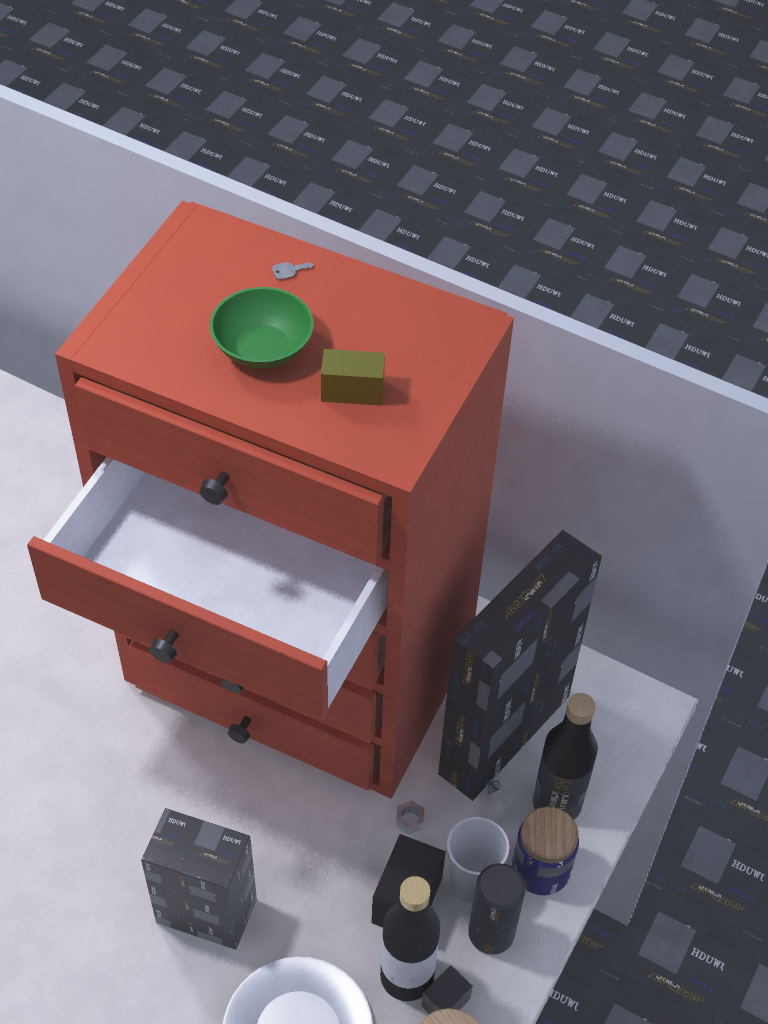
Check whether the block @ (x=352, y=377) measures more than 0.08 m from side to side. Yes or no?
Answer: No
Check whether the bowl @ (x=261, y=326) measures more than 0.23 m from side to side. Yes or no?
Answer: No
Find which of the bottle @ (x=568, y=759) and the block @ (x=352, y=377) lies farther from the camera.
Answer: The bottle
